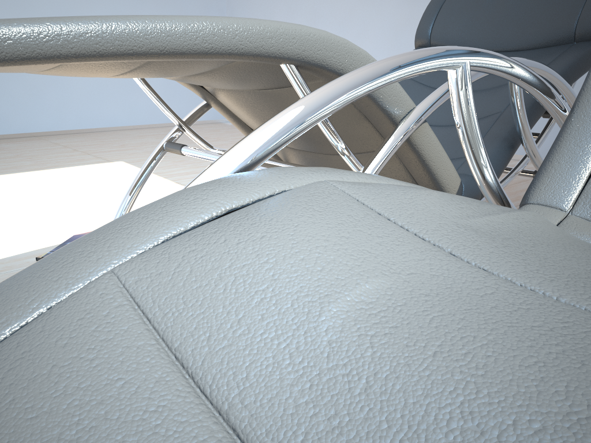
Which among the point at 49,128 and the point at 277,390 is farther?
the point at 49,128

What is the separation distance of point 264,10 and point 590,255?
5.75 meters

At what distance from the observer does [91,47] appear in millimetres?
653

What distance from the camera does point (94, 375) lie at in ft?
0.83

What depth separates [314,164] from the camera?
1445mm

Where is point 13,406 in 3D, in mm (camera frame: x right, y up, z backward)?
(-132, -87, -240)

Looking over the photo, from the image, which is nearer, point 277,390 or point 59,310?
point 277,390

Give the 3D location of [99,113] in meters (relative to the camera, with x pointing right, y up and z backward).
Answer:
(-2.06, 1.14, -5.39)

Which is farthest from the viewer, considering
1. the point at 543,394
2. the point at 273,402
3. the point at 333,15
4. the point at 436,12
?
the point at 333,15

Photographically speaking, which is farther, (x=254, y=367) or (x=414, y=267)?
(x=414, y=267)

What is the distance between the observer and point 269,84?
106 cm

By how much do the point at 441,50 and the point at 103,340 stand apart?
0.58 m

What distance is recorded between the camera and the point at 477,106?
1631 mm

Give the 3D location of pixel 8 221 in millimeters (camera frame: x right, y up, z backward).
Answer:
(-1249, 1, -2231)

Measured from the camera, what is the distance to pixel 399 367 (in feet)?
0.75

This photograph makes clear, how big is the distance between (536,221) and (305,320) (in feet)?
1.02

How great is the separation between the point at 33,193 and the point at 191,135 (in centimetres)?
166

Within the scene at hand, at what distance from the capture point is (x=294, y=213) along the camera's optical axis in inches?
13.9

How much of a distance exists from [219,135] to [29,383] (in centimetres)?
506

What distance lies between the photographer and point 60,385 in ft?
0.81

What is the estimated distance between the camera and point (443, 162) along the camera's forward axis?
3.91ft

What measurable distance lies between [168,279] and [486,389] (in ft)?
0.61

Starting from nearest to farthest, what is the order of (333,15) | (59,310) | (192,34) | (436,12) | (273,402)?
(273,402) → (59,310) → (192,34) → (436,12) → (333,15)
